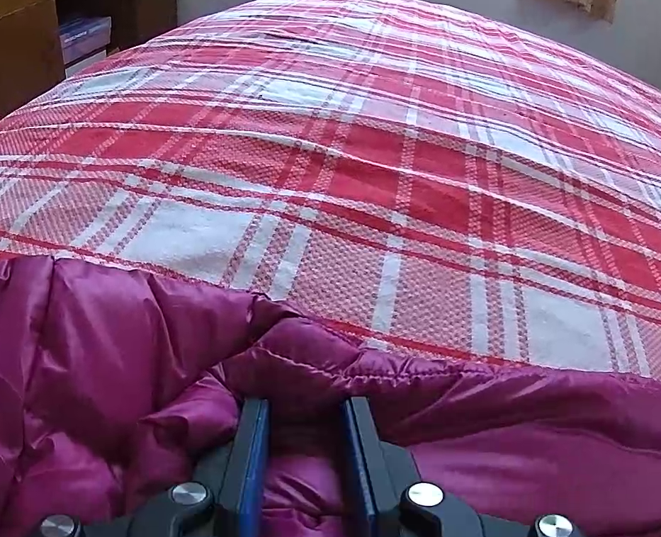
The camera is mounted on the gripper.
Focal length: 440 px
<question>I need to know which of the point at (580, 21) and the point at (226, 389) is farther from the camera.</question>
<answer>point at (580, 21)</answer>
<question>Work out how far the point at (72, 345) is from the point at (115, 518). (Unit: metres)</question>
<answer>0.041</answer>
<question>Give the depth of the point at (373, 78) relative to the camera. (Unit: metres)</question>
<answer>0.337</answer>
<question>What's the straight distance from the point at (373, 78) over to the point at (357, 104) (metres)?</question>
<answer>0.071</answer>
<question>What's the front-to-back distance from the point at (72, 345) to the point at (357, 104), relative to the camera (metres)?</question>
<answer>0.196</answer>
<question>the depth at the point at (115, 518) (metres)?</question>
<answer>0.073</answer>
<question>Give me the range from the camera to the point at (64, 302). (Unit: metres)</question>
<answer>0.093</answer>
